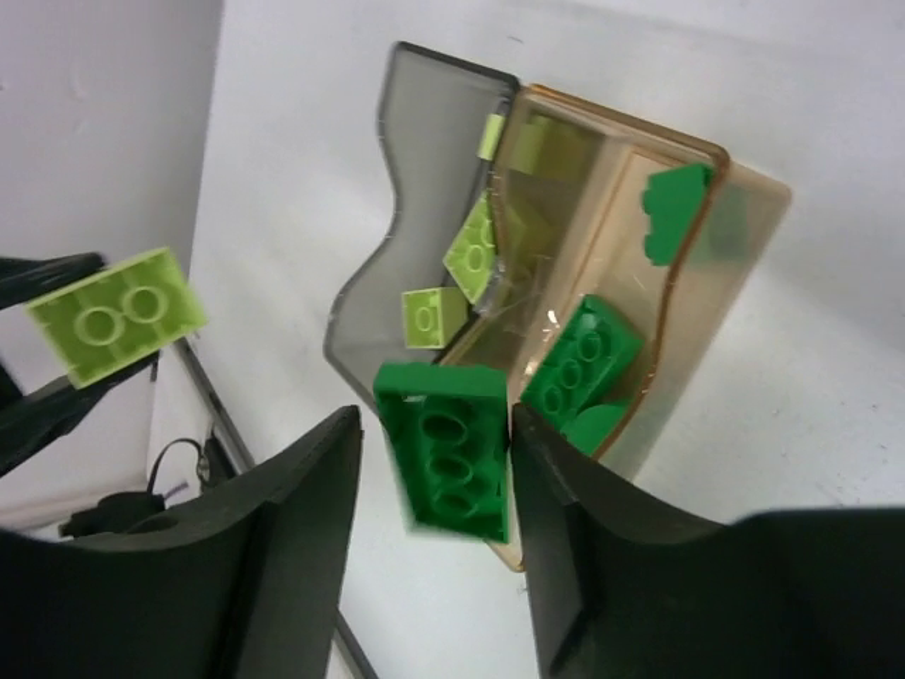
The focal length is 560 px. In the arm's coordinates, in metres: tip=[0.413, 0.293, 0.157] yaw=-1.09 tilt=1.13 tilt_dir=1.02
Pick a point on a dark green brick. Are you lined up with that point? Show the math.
Dark green brick: at (446, 449)
Spot straight below the gripper: (611, 396)
Offset right in the picture ≈ 0.010 m (as if seen from straight overhead; perspective puts the point's pixel left of the landing spot)
Offset up in the picture ≈ -0.007 m
Picture right, in the arm's axes = (cos(yaw), sin(yaw)) = (cos(-1.09), sin(-1.09)) = (0.462, -0.887)
Picture up, in the arm's axes = (-sin(yaw), cos(yaw)) = (0.887, 0.462)
Move = offset right × picture right + offset up × picture up = 0.010 × (0.462, -0.887) + (-0.007) × (0.887, 0.462) = (-0.002, -0.012) m
New position = tip + move = (0.413, 0.293) + (-0.002, -0.012) = (0.411, 0.281) m
Length of the move = √((-0.002)² + (-0.012)²) = 0.012 m
Lined up (within 0.02 m)? 0.012 < 0.02, so yes
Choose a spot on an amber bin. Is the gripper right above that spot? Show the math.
Amber bin: at (683, 334)
Spot straight below the gripper: (611, 396)
Offset right in the picture ≈ 0.013 m
Offset up in the picture ≈ 0.023 m
Picture right, in the arm's axes = (cos(yaw), sin(yaw)) = (cos(-1.09), sin(-1.09)) = (0.462, -0.887)
Picture up, in the arm's axes = (-sin(yaw), cos(yaw)) = (0.887, 0.462)
Move = offset right × picture right + offset up × picture up = 0.013 × (0.462, -0.887) + 0.023 × (0.887, 0.462) = (0.026, -0.001) m
New position = tip + move = (0.413, 0.293) + (0.026, -0.001) = (0.439, 0.292) m
Length of the move = √(0.026² + (-0.001)²) = 0.026 m
Lined up (within 0.02 m)? 0.026 ≥ 0.02, so no
